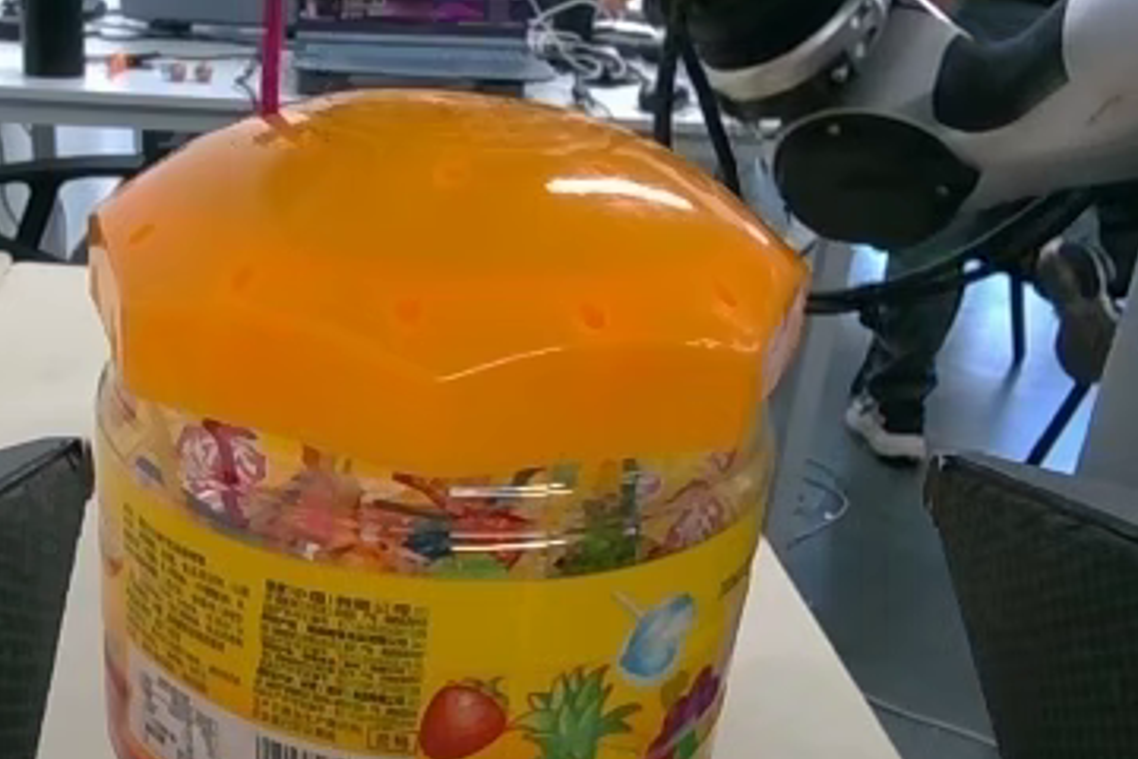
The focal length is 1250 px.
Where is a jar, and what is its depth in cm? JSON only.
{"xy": [450, 346], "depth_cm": 17.1}
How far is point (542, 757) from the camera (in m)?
0.199
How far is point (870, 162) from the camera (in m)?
0.440
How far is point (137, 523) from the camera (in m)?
0.207
